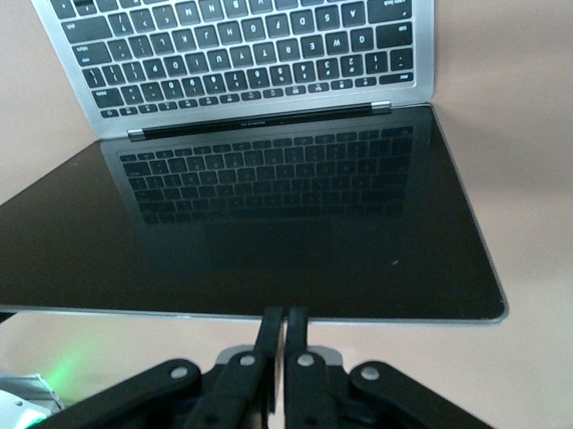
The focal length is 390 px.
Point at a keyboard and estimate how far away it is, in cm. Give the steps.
Pixel: (293, 24)
Edges: (73, 52), (412, 10)
Size in the image = sqrt((412 - 73)^2 + (52 - 10)^2) = 342 px
Actual size: about 27.1 cm
Distance = focal length * actual size / size in the image = 390 * 27.1 / 342 = 30.9 cm
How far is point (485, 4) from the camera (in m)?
0.276
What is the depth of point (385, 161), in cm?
25.1
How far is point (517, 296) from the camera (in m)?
0.411
